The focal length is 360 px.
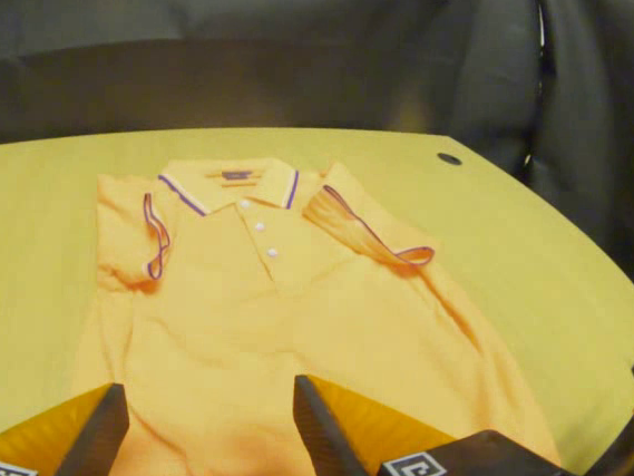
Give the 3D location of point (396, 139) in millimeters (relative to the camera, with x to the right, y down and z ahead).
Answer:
(185, -236, 747)

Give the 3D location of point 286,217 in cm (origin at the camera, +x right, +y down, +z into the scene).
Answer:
(-3.3, -2.5, 39.6)

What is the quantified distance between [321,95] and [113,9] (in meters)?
0.45

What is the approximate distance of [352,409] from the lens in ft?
0.39

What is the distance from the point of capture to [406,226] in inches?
15.46

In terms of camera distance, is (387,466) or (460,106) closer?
(387,466)

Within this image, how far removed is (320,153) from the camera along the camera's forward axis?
0.60 metres

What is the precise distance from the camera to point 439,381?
25.7 cm

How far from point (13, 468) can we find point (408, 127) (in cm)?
90.2

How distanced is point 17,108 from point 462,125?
104.5 cm

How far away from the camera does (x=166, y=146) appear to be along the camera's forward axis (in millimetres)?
522

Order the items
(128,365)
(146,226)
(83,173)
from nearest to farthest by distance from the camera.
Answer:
(128,365)
(146,226)
(83,173)

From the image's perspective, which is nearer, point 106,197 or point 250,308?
point 250,308

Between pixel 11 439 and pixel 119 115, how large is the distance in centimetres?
65.6

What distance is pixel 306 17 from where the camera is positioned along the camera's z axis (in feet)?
1.87

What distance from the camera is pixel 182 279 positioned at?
0.937 ft

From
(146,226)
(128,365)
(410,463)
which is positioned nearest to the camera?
(410,463)

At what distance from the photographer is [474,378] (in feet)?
0.86

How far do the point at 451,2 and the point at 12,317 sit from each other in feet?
3.42

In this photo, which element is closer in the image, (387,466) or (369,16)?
(387,466)

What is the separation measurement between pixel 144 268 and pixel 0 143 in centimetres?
57.4

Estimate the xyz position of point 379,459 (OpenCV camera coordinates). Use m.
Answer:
(0.025, 0.073, 0.086)

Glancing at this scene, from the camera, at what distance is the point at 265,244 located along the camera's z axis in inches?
13.81
